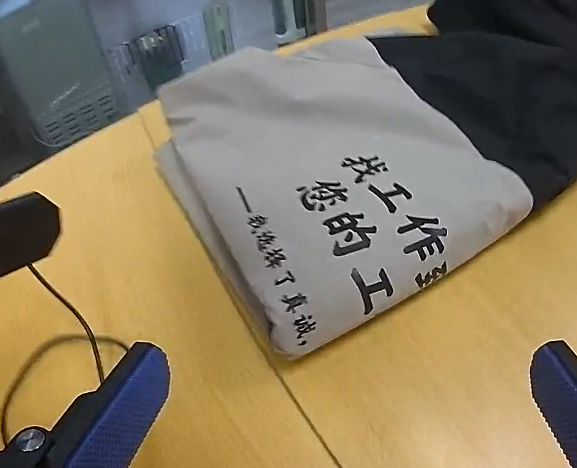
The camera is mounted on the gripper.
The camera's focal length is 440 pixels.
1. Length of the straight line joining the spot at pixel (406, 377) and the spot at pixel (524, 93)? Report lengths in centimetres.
32.7 cm
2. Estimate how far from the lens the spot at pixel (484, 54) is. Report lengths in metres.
0.437 m
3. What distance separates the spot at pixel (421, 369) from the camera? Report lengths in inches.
13.0 in
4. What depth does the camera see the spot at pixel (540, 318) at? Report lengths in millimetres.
336 mm
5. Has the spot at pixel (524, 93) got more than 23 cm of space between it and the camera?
yes
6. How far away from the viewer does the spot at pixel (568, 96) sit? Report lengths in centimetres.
40.6 cm
